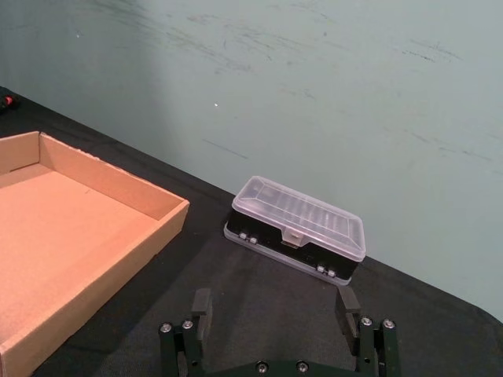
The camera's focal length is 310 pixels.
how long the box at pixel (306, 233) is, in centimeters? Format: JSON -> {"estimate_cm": 15.1}
